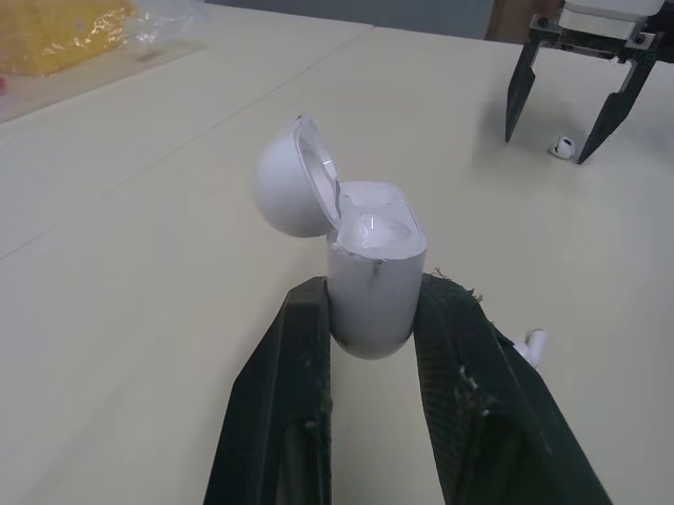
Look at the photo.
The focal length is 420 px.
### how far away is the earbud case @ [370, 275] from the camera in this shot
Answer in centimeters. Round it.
I'd estimate 8 cm.

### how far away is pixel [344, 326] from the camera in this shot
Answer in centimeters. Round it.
I'd estimate 9 cm.

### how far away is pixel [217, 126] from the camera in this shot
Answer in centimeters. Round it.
I'd estimate 34 cm.

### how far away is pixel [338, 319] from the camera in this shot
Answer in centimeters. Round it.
I'd estimate 9 cm.

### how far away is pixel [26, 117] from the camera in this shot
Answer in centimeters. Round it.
I'd estimate 35 cm.

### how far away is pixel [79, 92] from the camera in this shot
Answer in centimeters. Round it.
I'd estimate 39 cm.

